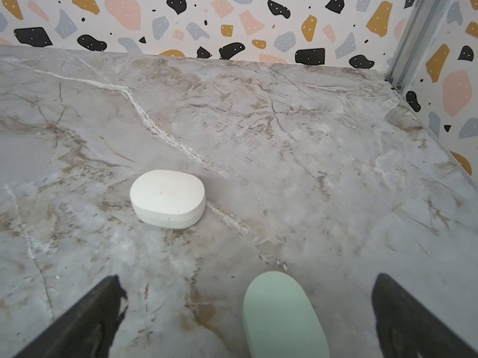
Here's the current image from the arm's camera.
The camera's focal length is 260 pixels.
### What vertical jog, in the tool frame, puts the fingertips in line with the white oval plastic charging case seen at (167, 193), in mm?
down 38 mm

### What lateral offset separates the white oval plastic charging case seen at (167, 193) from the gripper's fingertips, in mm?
left 61 mm

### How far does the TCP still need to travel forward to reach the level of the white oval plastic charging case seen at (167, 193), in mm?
about 104 mm

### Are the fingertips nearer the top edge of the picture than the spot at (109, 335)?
yes

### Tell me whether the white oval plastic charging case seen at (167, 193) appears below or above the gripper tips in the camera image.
above

